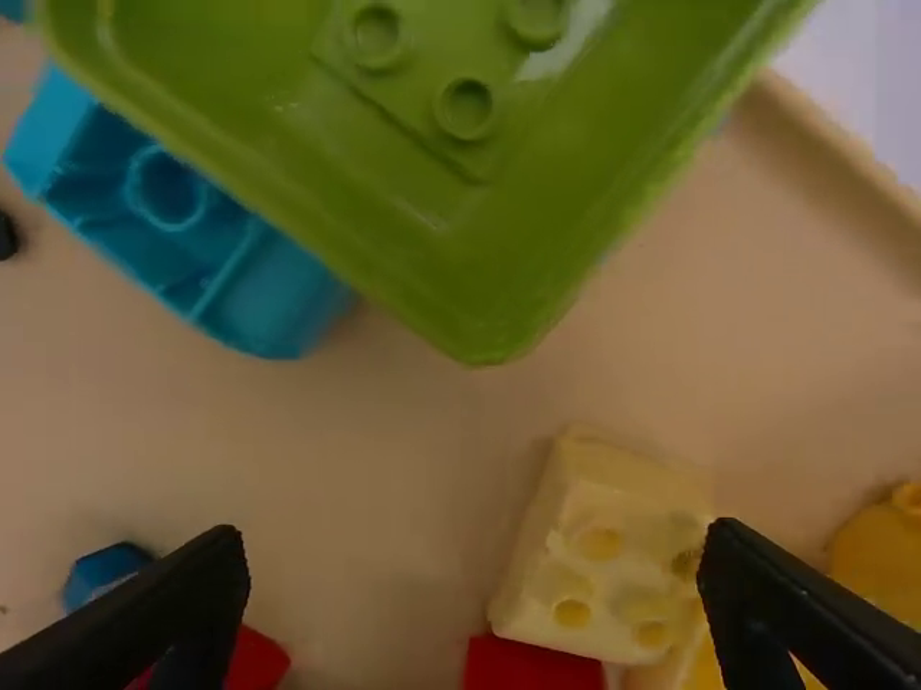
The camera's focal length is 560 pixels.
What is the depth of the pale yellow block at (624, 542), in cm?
11.9
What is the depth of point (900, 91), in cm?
9.7
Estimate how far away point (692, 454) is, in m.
0.12
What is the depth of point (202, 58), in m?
0.07
